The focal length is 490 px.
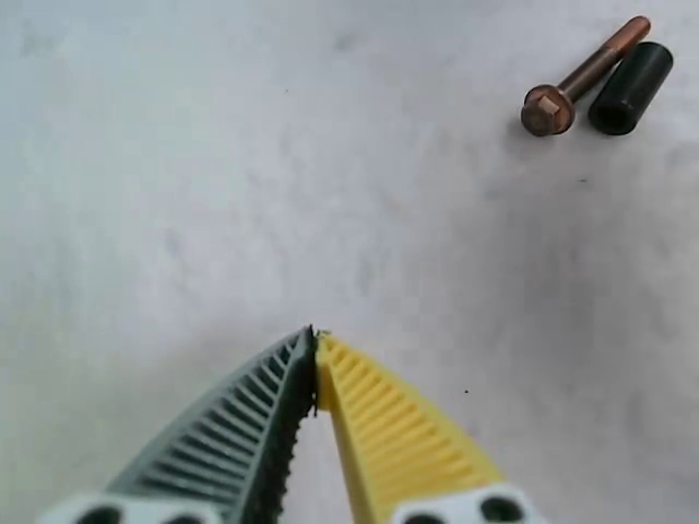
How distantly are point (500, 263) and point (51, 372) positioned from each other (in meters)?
0.16

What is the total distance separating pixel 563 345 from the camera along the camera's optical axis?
0.526 ft

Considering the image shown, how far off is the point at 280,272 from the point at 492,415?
3.39 inches

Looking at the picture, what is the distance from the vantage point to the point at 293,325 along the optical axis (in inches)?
6.73

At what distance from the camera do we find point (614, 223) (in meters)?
0.17

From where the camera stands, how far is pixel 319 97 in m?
0.21

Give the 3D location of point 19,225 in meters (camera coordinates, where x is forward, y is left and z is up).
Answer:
(0.197, 0.132, 0.014)

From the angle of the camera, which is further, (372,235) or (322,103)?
(322,103)

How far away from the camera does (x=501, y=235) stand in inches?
6.96

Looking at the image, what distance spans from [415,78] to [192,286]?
4.88 inches

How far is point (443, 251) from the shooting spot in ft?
0.58

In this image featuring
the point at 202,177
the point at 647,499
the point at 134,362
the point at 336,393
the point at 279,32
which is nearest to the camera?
the point at 336,393

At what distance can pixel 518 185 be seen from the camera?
184mm

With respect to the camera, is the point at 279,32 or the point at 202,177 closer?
the point at 202,177

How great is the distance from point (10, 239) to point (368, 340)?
0.483 feet

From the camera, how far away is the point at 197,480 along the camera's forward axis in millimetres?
84

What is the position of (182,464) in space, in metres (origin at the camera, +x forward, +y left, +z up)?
(0.086, 0.029, -0.035)

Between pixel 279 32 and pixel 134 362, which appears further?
pixel 279 32

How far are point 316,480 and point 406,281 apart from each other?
0.07 meters

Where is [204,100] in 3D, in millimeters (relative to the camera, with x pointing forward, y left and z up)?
(213, 63, 69)

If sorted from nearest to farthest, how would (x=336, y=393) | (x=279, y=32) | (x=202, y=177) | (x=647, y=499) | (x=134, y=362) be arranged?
(x=336, y=393) < (x=647, y=499) < (x=134, y=362) < (x=202, y=177) < (x=279, y=32)

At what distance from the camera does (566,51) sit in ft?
0.67

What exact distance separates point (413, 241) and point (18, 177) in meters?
0.17
